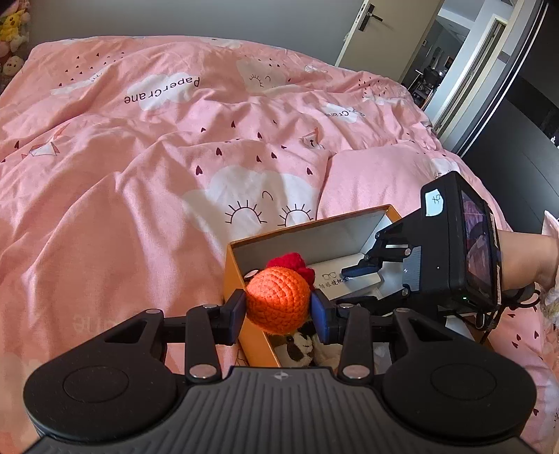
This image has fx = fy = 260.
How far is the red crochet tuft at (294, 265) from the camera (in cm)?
17.3
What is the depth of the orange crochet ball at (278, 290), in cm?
15.3
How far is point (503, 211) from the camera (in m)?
1.356
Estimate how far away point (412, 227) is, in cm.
23.6
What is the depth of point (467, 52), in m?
1.997
